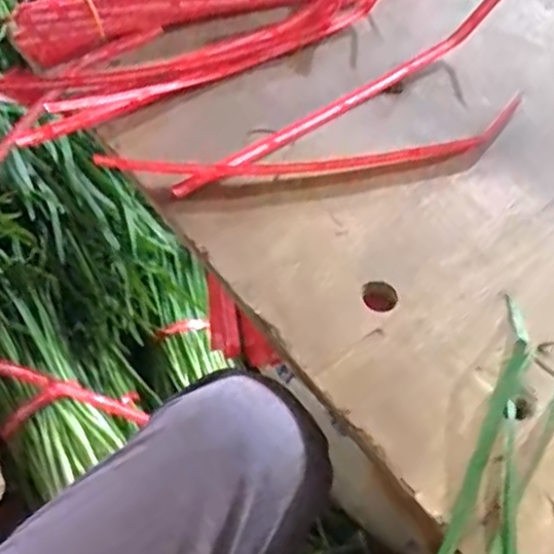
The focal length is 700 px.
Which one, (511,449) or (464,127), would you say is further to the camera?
(464,127)

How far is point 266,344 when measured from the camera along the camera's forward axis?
0.45m

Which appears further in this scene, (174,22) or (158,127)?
(174,22)

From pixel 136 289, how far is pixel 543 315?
452 millimetres

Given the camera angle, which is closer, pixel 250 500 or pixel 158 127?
pixel 250 500

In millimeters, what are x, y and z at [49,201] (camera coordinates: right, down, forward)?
(-233, -77, 716)

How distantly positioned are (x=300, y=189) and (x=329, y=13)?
0.587 ft

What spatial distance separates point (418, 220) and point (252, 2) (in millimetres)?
245

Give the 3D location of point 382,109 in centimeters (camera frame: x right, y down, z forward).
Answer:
(7.7, -12.1, 51.2)

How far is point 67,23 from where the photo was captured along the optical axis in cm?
51.6

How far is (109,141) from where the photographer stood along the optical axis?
0.48 m

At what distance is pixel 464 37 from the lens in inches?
21.70

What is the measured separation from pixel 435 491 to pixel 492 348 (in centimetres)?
9.4

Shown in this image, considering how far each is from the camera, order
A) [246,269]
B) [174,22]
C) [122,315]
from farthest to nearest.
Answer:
[122,315] → [174,22] → [246,269]

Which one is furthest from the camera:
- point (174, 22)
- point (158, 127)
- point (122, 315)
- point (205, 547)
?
point (122, 315)

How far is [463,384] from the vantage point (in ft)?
1.31

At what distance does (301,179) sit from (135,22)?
0.617 feet

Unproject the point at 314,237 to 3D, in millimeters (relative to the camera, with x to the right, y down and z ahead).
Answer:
(24, -25, 452)

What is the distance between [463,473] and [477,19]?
35.6 centimetres

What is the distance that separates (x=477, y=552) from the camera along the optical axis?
13.70 inches

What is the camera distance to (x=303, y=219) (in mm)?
461

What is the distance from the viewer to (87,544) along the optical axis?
1.140ft

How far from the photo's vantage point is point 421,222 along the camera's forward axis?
0.46 metres
